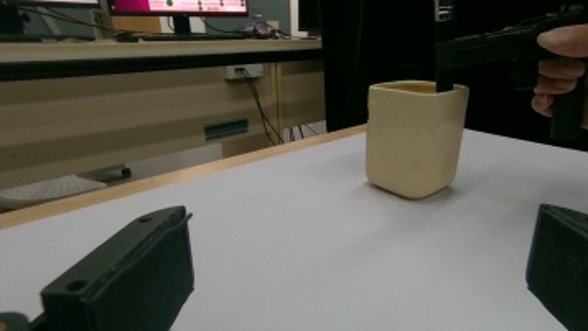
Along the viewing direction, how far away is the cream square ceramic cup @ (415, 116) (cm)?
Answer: 32.7 centimetres.
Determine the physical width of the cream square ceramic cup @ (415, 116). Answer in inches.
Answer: That'd be about 3.7 inches.
